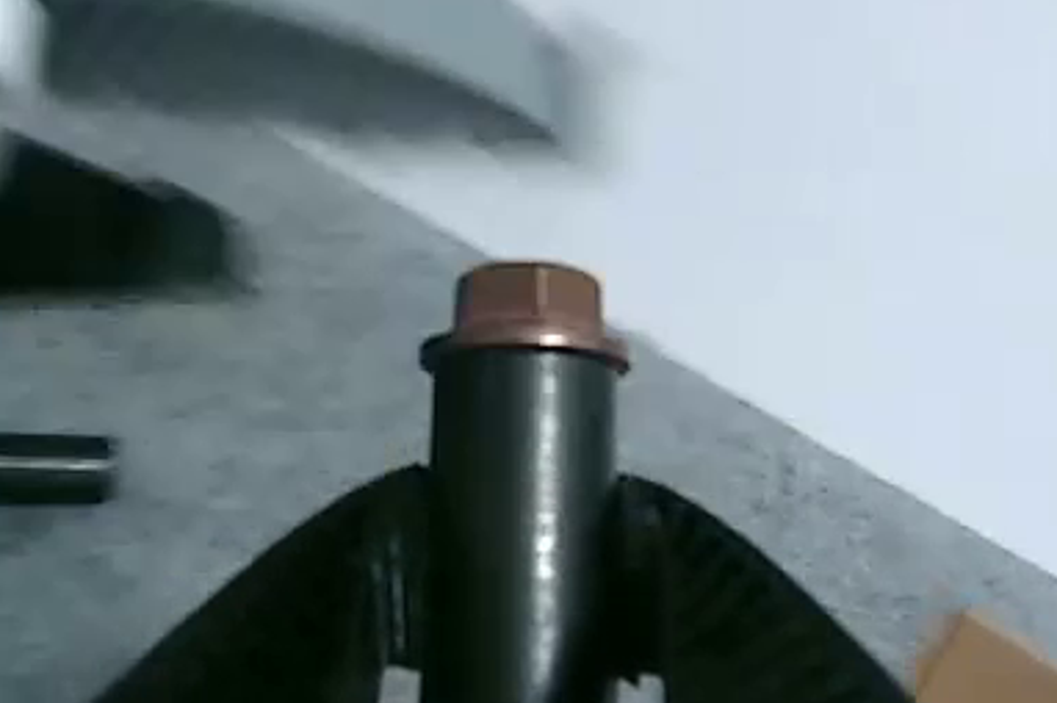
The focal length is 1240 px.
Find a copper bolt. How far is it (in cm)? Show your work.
Position in the image: (527, 308)
Opposite edges: (454, 297), (605, 320)
Size in pixels = √((605 - 454)² + (320 - 297)²) = 153 px
Actual size ≈ 1.6 cm
Distance from the camera = focal length × actual size / size in pixels = 1240 × 1.6 / 153 = 13.0 cm
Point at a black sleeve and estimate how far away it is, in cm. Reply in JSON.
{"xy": [521, 527], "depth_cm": 11.6}
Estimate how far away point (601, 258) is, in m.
0.523
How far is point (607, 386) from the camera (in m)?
0.126
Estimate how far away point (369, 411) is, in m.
0.404
